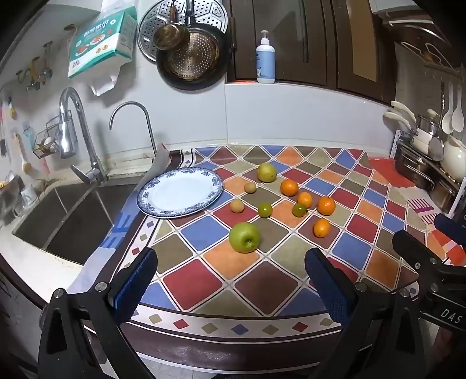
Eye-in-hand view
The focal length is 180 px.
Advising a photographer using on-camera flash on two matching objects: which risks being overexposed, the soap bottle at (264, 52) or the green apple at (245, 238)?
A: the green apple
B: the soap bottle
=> A
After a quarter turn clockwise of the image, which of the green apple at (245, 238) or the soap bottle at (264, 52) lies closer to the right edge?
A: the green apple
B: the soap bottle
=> B
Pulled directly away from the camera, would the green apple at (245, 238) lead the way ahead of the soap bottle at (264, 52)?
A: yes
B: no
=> B
